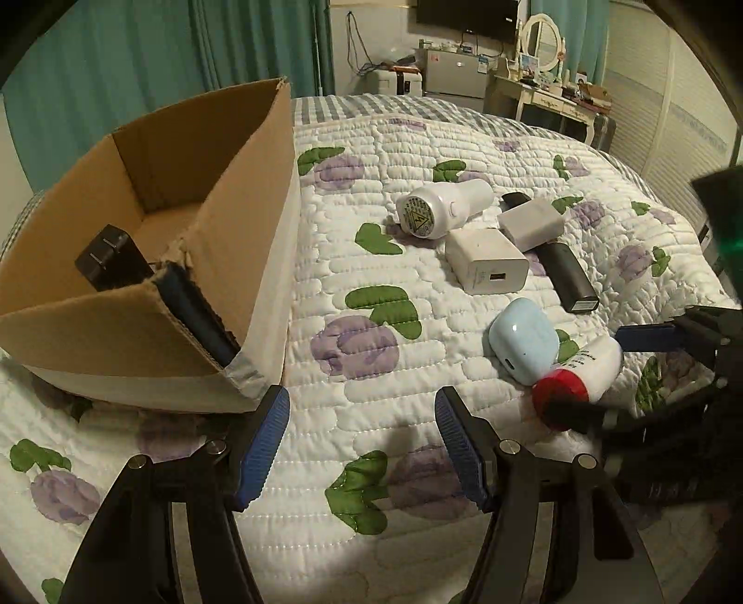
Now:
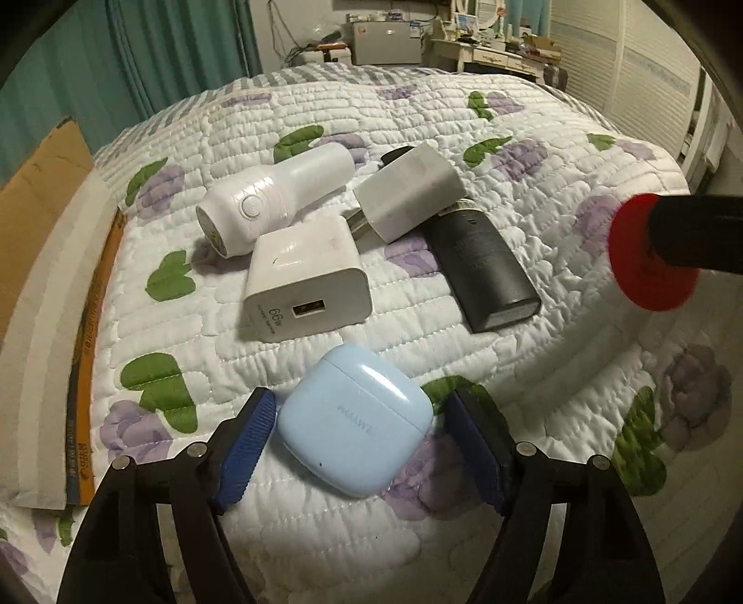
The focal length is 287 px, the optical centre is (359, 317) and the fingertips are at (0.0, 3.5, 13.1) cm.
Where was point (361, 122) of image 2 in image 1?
[488, 166]
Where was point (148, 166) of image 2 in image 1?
[321, 148]
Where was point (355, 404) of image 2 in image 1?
[539, 327]
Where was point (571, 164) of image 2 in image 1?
[618, 223]
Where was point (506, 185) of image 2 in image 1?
[579, 232]
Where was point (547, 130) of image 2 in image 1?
[605, 196]
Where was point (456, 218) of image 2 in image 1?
[556, 246]
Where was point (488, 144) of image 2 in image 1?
[568, 200]
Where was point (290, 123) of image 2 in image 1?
[443, 154]
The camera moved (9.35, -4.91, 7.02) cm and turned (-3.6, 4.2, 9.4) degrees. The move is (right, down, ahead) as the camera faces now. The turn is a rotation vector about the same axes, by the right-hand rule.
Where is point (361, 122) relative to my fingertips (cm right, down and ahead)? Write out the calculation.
In image 1: (488, 166)
Lens distortion: too large to triangulate
Estimated depth ≈ 19.4 cm
Right of the camera ≈ 0.2 cm
Down from the camera ≈ -15.9 cm
Offset = (right, down, depth) − fingertips = (0.2, -15.9, 19.4) − (0.0, 3.5, 13.1) = (0.2, -19.4, 6.3) cm
Between the fingers? no
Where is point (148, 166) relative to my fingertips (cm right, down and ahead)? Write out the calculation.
In image 1: (321, 148)
Lens distortion: too large to triangulate
Estimated depth ≈ 16.6 cm
Right of the camera ≈ -17.6 cm
Down from the camera ≈ -12.7 cm
Offset = (right, down, depth) − fingertips = (-17.6, -12.7, 16.6) − (0.0, 3.5, 13.1) = (-17.6, -16.2, 3.5) cm
Between the fingers? no
